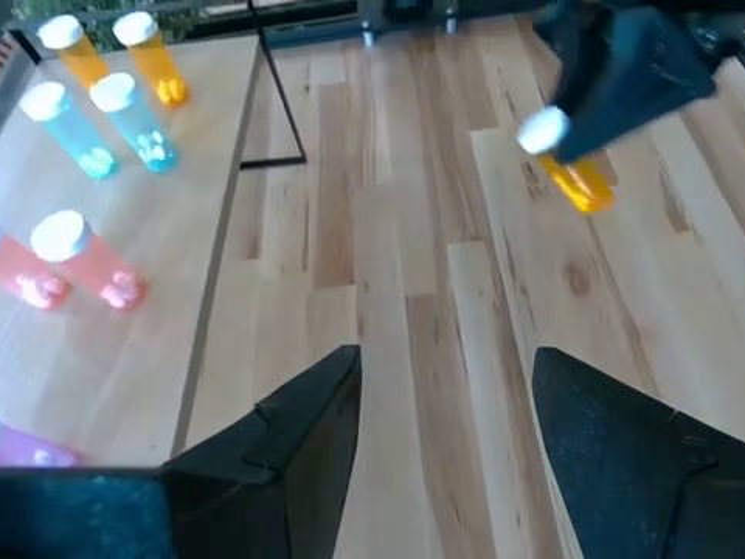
If the gripper moved right, as seen from its wrist camera, would that carry it toward the pink bottle near (64,241)?
no
For a loop over y counting down from height-1 in top-left-origin pixel coordinates, which is reached first, the pink bottle near (64,241) or the orange bottle near (137,30)?
the pink bottle
